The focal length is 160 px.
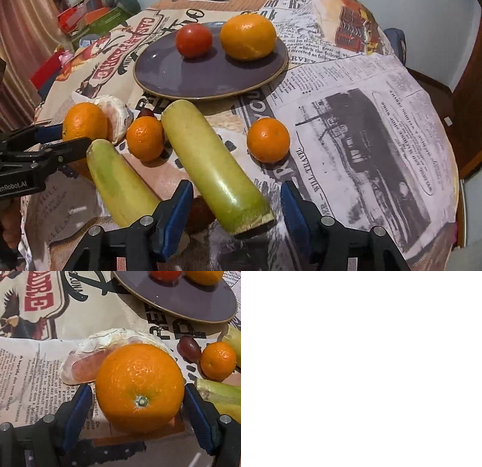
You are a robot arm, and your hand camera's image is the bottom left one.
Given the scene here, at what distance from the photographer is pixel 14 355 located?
0.481ft

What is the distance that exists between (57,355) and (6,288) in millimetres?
148

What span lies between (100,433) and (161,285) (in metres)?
0.193

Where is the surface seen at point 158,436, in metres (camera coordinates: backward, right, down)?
(-0.124, 0.029, 0.056)

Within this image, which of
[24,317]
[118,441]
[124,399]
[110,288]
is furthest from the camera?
[110,288]

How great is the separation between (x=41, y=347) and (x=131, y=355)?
0.106 m

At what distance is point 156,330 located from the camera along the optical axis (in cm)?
17.1

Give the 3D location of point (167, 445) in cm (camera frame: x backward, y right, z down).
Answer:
(-12.0, 3.6, 6.4)

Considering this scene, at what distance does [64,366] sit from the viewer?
0.138 m

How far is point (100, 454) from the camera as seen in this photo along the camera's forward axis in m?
0.115

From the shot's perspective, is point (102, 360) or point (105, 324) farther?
point (105, 324)

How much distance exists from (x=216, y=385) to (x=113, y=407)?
7.9 centimetres

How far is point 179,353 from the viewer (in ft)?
0.530

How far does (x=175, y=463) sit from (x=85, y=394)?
0.089 metres

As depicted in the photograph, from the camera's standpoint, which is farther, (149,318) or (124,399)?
(149,318)

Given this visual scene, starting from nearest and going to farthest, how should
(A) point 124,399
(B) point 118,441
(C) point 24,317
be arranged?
(A) point 124,399, (B) point 118,441, (C) point 24,317

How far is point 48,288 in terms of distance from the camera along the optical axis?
18.3 cm

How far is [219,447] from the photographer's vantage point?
6.0 cm

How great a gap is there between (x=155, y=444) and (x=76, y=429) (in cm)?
6.8

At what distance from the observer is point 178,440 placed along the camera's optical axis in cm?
12.2

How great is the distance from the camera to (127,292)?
0.190 metres

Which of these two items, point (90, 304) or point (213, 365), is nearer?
point (213, 365)

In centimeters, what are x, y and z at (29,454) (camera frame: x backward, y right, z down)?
(-10.4, -7.4, 7.1)
